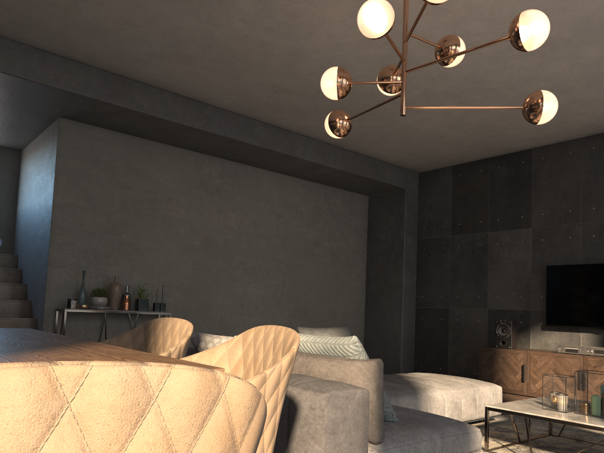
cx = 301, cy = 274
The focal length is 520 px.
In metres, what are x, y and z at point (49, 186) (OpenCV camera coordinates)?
(-2.61, -0.91, 5.38)

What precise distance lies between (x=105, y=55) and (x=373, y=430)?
406 cm

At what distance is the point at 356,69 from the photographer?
15.3 ft

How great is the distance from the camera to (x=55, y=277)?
5.23 metres

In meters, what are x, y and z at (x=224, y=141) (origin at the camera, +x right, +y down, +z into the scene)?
(-0.87, -1.49, 5.87)

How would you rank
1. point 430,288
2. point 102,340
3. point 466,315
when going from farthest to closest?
1. point 430,288
2. point 466,315
3. point 102,340

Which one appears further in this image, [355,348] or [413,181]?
[413,181]

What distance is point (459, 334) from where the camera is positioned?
23.4 ft

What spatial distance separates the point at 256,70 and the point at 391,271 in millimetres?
3938

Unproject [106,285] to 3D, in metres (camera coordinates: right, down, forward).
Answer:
(-2.08, 0.12, 5.55)

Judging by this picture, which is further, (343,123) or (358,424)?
(343,123)

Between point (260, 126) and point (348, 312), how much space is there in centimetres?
318

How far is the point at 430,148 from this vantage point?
675 cm

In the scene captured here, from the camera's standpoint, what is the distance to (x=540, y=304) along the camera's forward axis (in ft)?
20.7

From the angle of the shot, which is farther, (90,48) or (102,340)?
(102,340)

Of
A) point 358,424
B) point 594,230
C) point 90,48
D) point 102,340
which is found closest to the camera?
point 358,424

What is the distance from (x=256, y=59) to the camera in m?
4.53

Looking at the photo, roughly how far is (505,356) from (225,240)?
3.63 meters

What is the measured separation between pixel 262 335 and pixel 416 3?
10.0 feet

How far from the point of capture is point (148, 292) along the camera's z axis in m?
5.85

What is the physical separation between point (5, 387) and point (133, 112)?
17.2ft

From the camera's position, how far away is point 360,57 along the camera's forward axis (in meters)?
4.43

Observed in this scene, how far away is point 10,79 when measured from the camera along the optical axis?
175 inches
